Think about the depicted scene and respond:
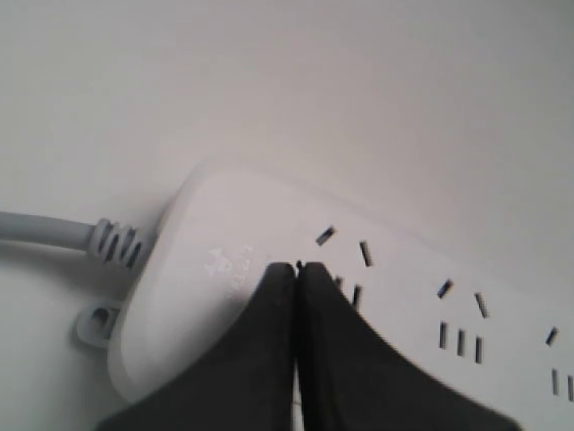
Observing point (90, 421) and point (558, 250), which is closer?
point (90, 421)

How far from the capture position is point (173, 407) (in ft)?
0.202

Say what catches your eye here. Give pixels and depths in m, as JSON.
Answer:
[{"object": "power strip", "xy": [210, 273], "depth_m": 0.132}]

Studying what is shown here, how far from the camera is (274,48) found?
0.213 metres

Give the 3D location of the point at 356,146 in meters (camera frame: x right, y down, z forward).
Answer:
(0.029, -0.029, 0.209)

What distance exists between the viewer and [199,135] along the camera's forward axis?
0.585 feet

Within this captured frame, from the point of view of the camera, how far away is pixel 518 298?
17.0 centimetres

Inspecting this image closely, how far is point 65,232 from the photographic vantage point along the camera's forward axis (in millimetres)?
130

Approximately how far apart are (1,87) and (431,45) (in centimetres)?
20.2

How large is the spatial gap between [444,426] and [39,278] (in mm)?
119

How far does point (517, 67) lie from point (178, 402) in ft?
0.920

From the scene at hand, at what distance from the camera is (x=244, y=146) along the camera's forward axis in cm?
18.4

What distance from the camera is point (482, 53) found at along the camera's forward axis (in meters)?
0.273

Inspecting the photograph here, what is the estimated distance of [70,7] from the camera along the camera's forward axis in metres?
0.178

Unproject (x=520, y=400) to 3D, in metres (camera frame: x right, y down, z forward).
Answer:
(0.070, 0.055, 0.155)

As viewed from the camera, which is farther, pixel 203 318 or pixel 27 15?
pixel 27 15

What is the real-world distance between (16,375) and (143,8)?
135 mm

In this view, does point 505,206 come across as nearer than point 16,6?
No
